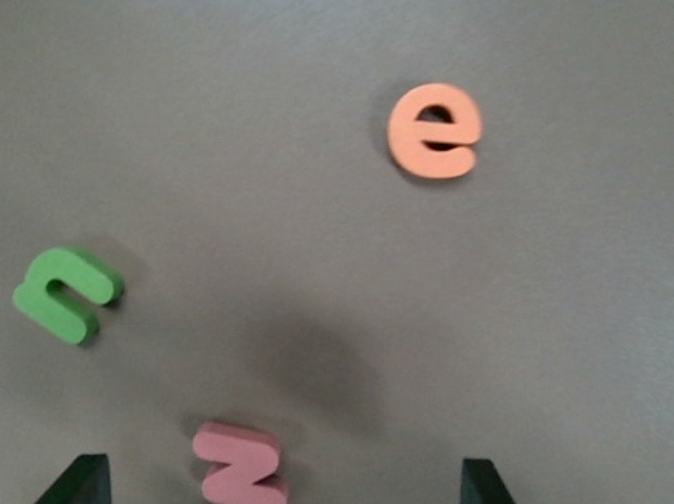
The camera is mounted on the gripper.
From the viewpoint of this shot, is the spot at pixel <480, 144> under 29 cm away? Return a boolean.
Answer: true
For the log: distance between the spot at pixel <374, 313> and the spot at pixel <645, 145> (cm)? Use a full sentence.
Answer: As the crow flies, the spot at pixel <374, 313> to the spot at pixel <645, 145> is 9.2 cm.
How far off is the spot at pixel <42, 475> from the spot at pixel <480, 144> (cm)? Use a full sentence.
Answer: The spot at pixel <480, 144> and the spot at pixel <42, 475> sit about 16.7 cm from each other.
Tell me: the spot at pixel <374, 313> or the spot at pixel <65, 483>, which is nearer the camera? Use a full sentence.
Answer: Checking the spot at pixel <374, 313> against the spot at pixel <65, 483>, the one with less depth is the spot at pixel <65, 483>.
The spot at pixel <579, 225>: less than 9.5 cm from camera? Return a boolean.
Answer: false
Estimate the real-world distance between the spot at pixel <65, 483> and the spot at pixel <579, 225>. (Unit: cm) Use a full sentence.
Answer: The direct distance between the spot at pixel <65, 483> and the spot at pixel <579, 225> works out to 15.1 cm.
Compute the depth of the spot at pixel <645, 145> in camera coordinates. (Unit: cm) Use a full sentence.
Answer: The spot at pixel <645, 145> lies at roughly 17.2 cm from the camera.
